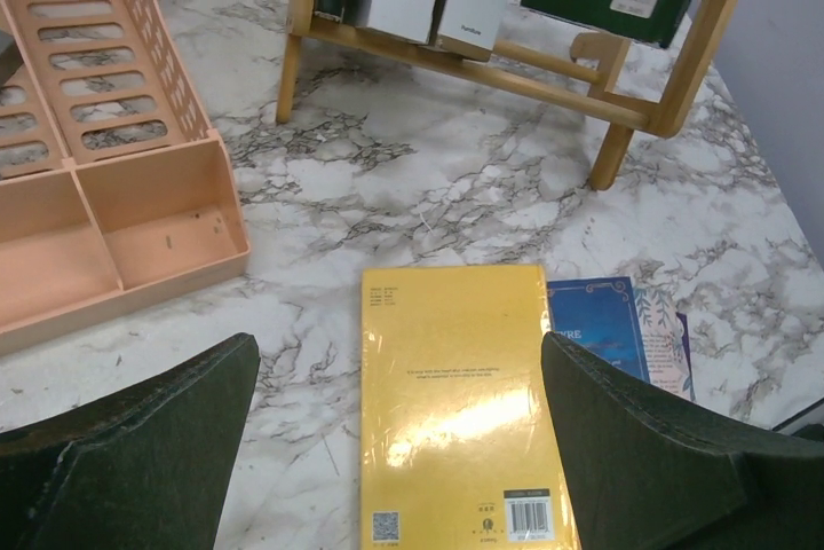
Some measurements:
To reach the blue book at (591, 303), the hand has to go right.
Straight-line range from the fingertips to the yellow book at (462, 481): 23.6 cm.
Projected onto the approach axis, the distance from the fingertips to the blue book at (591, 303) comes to 16.6 cm.
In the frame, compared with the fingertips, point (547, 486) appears lower.
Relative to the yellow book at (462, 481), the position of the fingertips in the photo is higher.
